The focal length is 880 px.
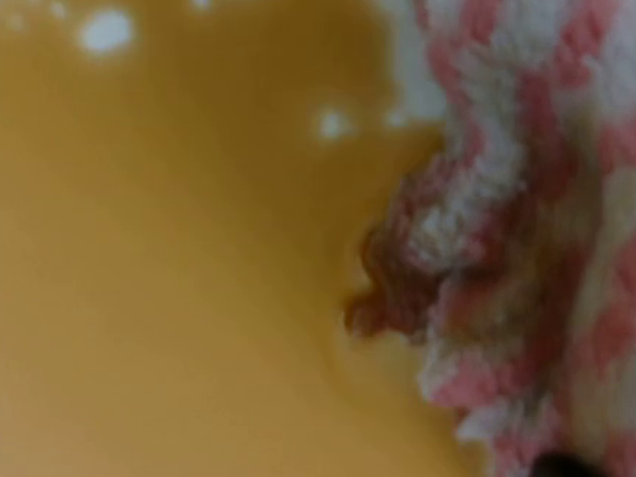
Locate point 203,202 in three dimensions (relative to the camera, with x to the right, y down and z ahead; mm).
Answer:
(-17, -6, 133)

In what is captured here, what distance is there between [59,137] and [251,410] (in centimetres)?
5.2

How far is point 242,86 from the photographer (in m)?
0.130

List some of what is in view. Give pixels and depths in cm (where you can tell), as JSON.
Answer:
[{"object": "cloth", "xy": [587, 193]}, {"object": "puddle", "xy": [129, 296], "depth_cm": 13.8}]

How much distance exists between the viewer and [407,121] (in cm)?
12.6

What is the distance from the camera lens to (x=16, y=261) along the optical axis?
0.141 m

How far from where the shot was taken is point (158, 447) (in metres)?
0.140

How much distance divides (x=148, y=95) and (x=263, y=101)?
0.018 m

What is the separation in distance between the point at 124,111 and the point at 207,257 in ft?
0.084

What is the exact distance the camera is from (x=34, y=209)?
0.456 feet

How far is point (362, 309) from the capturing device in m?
0.131

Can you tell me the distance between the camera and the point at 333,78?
0.418ft

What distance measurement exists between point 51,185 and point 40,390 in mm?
34

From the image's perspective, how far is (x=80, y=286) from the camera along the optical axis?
0.139 meters

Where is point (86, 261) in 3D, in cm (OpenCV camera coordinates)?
(-3.7, 0.4, 13.8)
